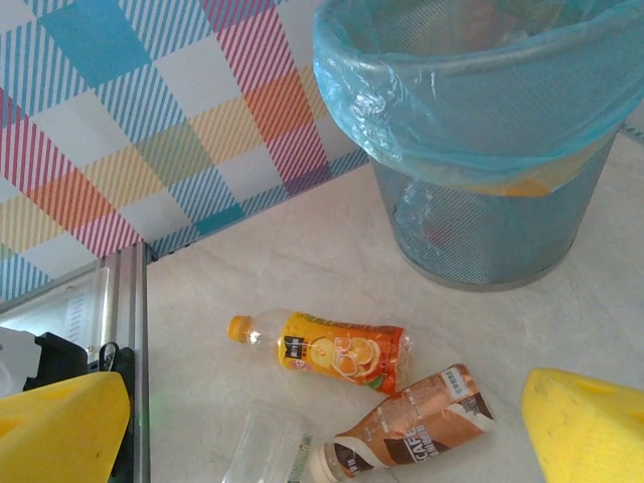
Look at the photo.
- Which direction, left or right, would a camera pan that heads away from the light blue bag at (x=453, y=96)?
A: right
B: left
- B: left
- Would rotating the camera to the left push the light blue bag at (x=453, y=96) further from the centre of view?
A: yes
B: no
- A: yes
